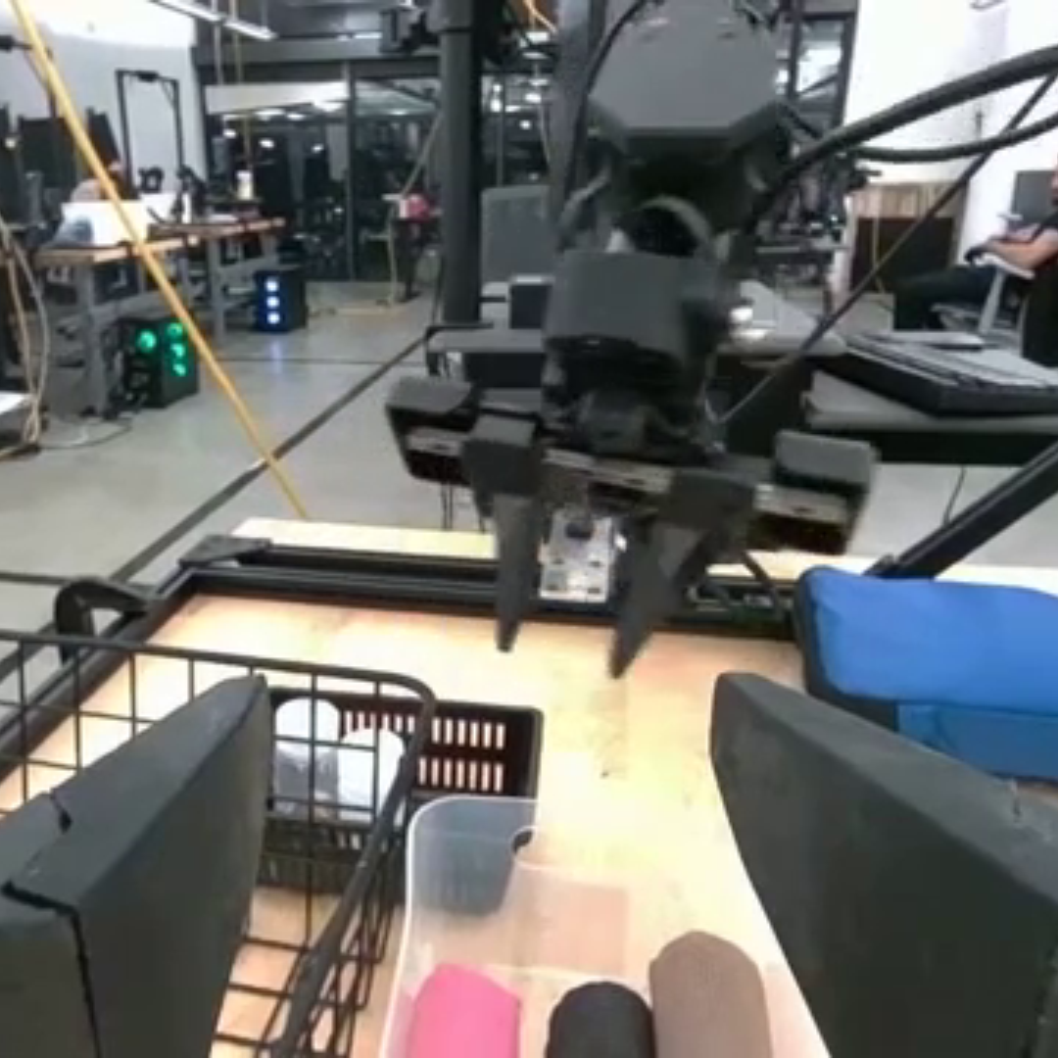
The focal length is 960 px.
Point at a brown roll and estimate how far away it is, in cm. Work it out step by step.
Pixel: (703, 974)
Edges: (650, 994), (762, 994)
Span in pixels = 762 - 650 = 112 px
True span: about 3.8 cm
Depth = focal length * true span / span in pixels = 960 * 3.8 / 112 = 32.6 cm
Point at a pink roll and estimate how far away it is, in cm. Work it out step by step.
Pixel: (468, 1012)
Edges: (412, 1010), (518, 1010)
Span in pixels = 518 - 412 = 106 px
True span: about 3.8 cm
Depth = focal length * true span / span in pixels = 960 * 3.8 / 106 = 34.4 cm
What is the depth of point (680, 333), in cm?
31.5
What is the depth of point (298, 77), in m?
5.342
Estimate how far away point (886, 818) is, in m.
0.074
